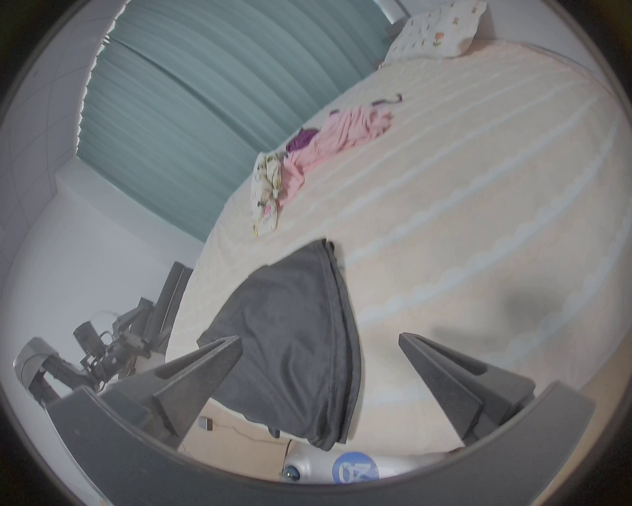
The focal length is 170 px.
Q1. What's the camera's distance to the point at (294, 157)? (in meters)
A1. 0.449 m

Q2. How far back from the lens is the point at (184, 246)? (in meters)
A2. 2.069 m

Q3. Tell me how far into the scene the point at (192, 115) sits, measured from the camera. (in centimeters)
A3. 105.1 cm

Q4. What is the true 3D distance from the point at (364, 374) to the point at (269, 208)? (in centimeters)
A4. 39.5 cm

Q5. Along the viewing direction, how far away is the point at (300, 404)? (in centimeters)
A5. 13.8 cm

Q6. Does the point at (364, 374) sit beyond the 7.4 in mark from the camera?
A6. nope

